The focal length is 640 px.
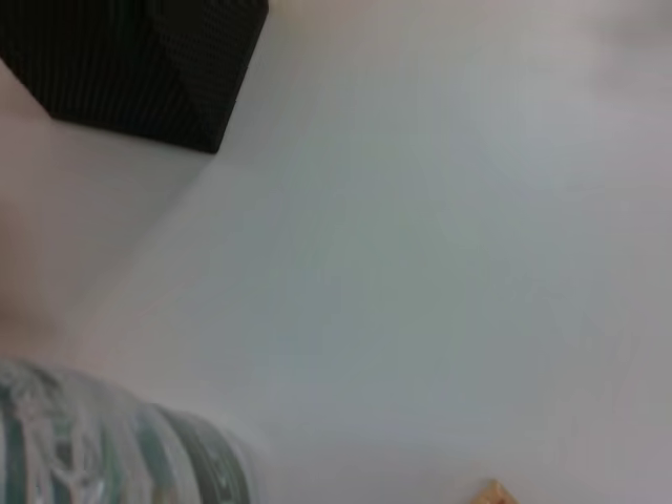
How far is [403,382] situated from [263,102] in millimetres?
121

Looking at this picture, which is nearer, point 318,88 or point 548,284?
point 548,284

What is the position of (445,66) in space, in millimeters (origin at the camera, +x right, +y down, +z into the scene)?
(46, -73, 251)

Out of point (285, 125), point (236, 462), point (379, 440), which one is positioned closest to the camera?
point (236, 462)

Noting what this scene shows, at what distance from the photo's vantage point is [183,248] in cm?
23.3

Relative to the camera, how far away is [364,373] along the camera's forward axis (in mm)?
214

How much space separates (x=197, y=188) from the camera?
0.789ft

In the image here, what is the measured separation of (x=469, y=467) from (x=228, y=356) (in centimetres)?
8.6

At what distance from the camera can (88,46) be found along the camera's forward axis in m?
0.19

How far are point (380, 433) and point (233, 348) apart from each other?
57mm

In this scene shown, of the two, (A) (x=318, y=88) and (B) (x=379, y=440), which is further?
(A) (x=318, y=88)

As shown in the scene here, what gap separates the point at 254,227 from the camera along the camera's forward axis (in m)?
0.23

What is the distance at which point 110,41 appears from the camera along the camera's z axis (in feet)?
0.61

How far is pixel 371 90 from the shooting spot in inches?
9.83

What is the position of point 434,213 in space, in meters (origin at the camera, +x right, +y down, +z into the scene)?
(0.038, -0.015, 0.231)

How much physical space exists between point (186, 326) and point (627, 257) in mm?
153

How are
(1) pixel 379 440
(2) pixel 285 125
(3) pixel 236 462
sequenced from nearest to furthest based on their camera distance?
(3) pixel 236 462, (1) pixel 379 440, (2) pixel 285 125

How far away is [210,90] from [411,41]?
0.281ft

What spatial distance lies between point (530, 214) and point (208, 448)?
0.14 meters

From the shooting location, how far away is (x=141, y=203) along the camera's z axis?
0.787ft

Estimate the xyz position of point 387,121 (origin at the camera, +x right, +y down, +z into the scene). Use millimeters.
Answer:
(23, -51, 245)

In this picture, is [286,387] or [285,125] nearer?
[286,387]

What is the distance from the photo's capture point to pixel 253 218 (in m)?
0.23
